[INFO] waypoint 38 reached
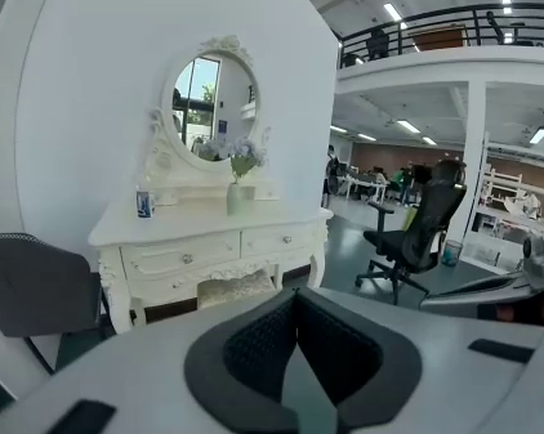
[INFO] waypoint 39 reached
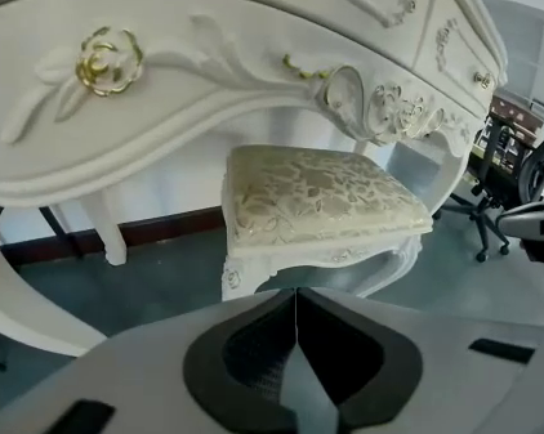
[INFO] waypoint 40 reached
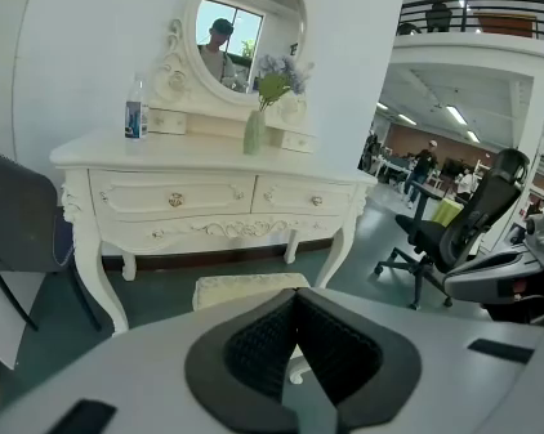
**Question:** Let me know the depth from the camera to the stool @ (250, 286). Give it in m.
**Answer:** About 0.6 m.

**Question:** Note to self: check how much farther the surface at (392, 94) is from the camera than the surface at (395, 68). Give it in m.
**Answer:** Looks like 1.1 m.

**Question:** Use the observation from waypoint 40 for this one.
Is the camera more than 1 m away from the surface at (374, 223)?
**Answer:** Yes.

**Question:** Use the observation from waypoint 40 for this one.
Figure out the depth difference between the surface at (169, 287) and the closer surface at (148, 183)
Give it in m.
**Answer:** Close to 0.5 m.

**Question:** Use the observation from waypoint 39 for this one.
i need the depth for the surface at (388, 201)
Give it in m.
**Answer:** Its depth is about 0.3 m.

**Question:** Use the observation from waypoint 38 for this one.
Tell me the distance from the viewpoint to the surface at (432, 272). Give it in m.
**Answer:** Depth: 1.8 m.

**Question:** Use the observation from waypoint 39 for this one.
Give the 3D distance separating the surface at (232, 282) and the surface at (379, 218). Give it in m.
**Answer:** Roughly 0.2 m.

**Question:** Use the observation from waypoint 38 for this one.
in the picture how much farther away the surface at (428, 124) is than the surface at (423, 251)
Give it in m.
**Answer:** The surface at (428, 124) is farther by 2.6 m.

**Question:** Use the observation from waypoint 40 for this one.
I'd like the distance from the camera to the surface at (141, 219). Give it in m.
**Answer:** Estimated at 0.4 m.

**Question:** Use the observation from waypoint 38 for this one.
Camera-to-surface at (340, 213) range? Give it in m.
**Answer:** I'd estimate 3.8 m.

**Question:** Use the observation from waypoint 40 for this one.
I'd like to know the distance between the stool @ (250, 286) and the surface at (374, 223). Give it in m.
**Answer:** I'd say 2.1 m.

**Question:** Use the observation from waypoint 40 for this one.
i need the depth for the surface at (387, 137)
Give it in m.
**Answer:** I'd say 4.6 m.

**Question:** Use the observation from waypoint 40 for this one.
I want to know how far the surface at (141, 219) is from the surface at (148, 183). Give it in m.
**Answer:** That's roughly 0.1 m.

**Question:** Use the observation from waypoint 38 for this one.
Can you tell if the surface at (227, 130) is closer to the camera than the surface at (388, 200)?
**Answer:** Yes.

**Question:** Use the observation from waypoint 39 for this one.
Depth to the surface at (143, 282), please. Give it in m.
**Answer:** The camera is 0.5 m from the surface at (143, 282).

